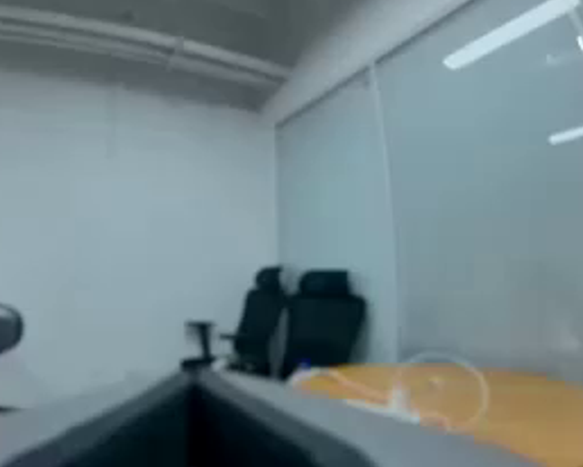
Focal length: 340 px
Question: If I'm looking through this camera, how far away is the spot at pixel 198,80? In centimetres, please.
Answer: Roughly 272.8 centimetres.

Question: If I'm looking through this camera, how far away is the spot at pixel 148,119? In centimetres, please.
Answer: Roughly 244.8 centimetres.

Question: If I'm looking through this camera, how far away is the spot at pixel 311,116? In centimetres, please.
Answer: Roughly 243.9 centimetres.

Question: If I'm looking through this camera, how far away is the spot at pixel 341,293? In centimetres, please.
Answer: Roughly 204.1 centimetres.

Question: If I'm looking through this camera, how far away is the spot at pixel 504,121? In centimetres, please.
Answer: Roughly 136.8 centimetres.

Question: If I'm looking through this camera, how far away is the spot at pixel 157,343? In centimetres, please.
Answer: Roughly 235.6 centimetres.

